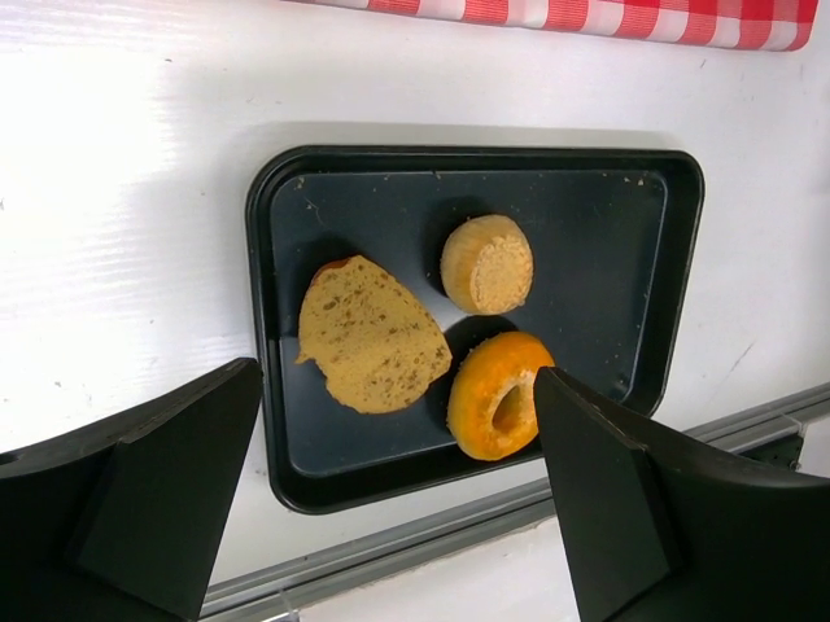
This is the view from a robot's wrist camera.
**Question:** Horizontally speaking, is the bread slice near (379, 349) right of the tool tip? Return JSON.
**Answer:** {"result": false}

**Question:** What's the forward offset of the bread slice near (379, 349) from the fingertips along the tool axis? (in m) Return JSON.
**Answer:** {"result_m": 0.105}

